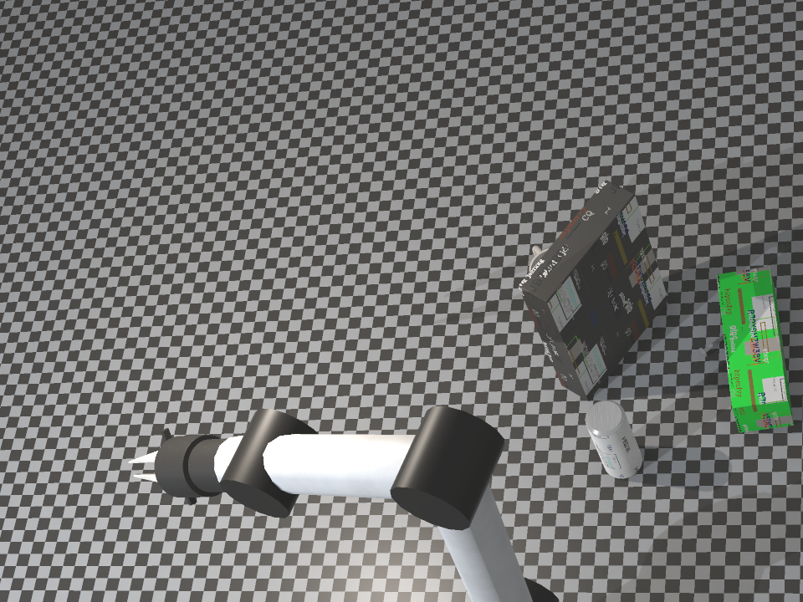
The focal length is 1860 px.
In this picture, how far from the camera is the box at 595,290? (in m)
2.47 m
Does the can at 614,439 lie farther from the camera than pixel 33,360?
no
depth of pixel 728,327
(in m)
2.52 m
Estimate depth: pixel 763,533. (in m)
2.42 m
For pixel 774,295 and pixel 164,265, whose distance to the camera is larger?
pixel 164,265
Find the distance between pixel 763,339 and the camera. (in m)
2.49 m
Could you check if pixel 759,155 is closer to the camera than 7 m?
yes
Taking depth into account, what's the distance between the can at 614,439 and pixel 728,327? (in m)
0.24 m
